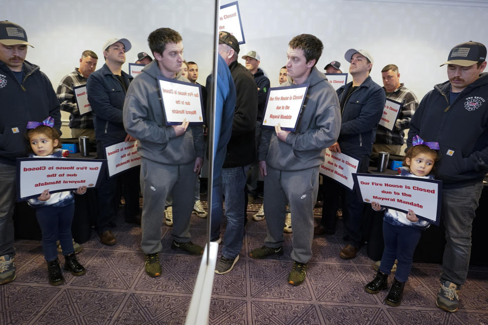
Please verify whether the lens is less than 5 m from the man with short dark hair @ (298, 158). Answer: yep
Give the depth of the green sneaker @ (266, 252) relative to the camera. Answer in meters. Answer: 2.672 m
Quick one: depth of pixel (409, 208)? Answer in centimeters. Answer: 206.7 cm
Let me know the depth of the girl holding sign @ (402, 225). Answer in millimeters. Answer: 2149 mm
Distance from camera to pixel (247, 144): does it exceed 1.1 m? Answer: yep
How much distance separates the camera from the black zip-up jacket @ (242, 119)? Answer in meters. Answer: 2.235 m
